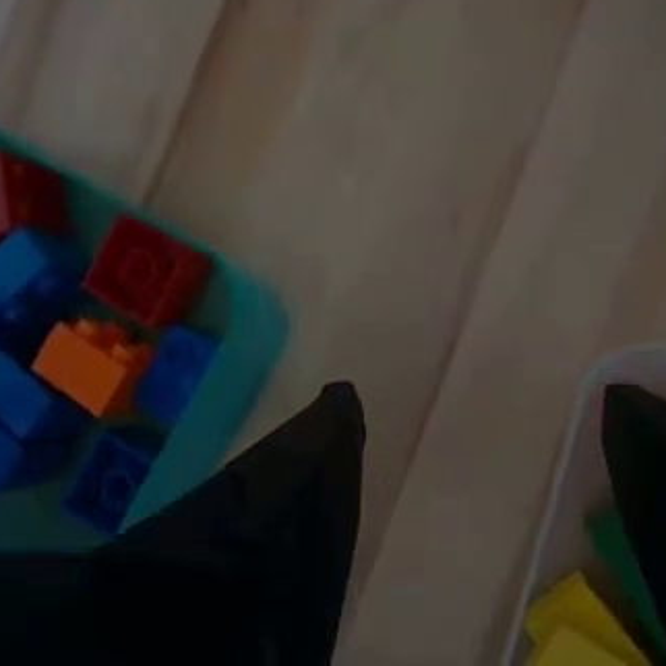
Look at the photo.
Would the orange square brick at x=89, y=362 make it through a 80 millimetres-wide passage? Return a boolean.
True
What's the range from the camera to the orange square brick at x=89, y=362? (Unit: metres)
0.228
